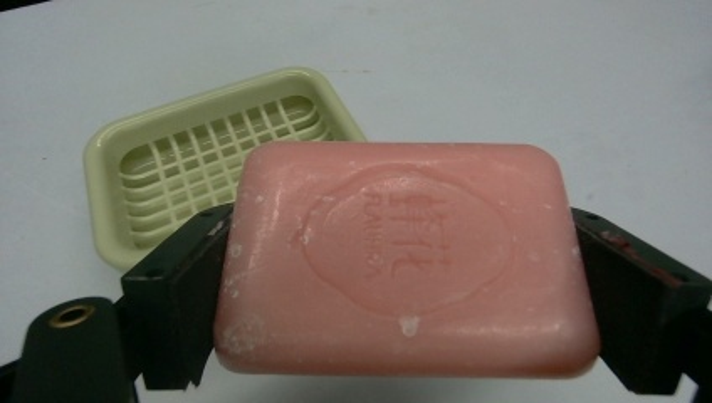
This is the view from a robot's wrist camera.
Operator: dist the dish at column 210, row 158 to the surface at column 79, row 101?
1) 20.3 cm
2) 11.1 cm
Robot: 2
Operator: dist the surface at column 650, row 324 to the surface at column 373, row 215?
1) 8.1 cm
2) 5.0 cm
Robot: 2
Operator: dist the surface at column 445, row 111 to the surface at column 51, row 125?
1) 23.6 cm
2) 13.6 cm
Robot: 1
